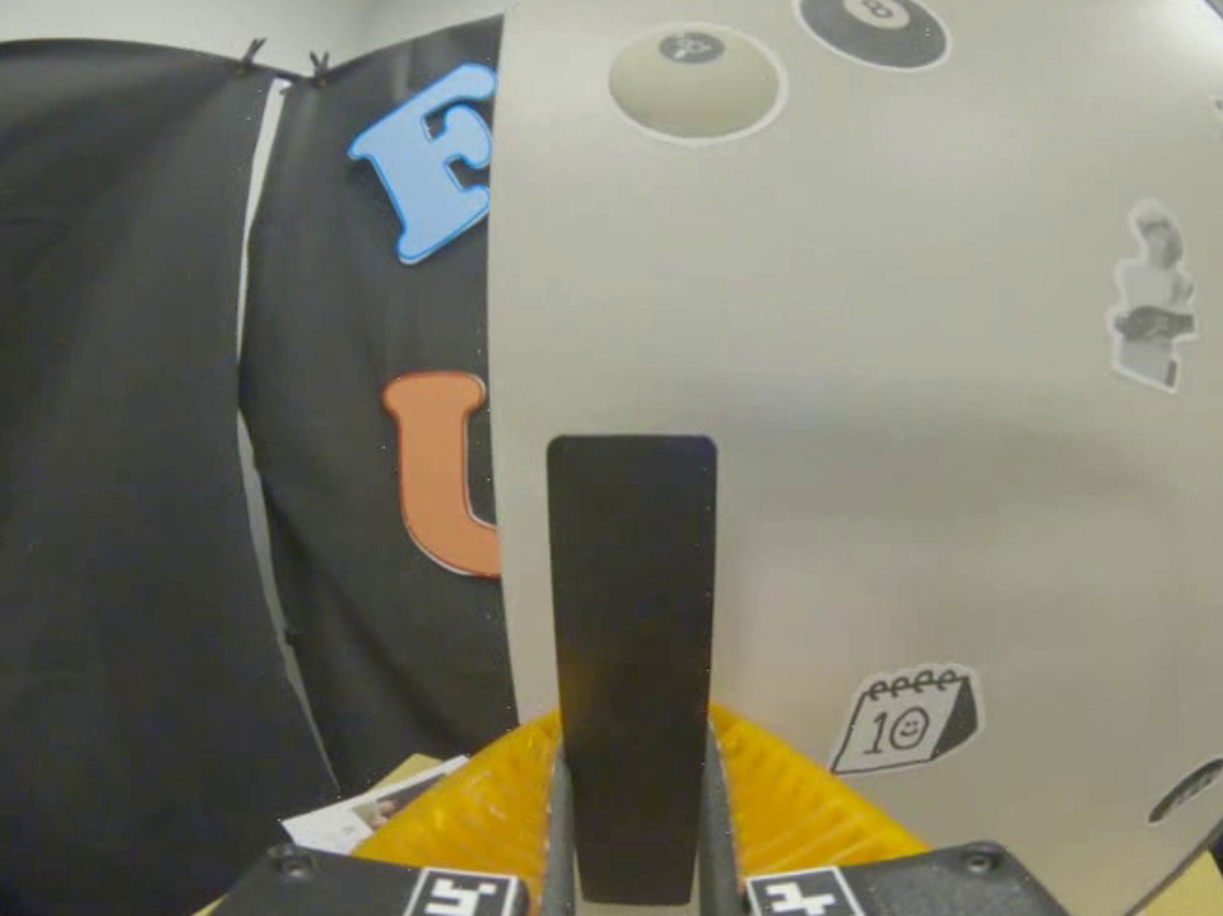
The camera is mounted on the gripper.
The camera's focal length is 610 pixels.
Prompt: will need to grip the black vertical handle at (631, 485), how wide is it
In cm, please.
Response: 3.1

Prompt: From the camera, how far is the black vertical handle at (631, 485) (cm)?
Response: 11.5

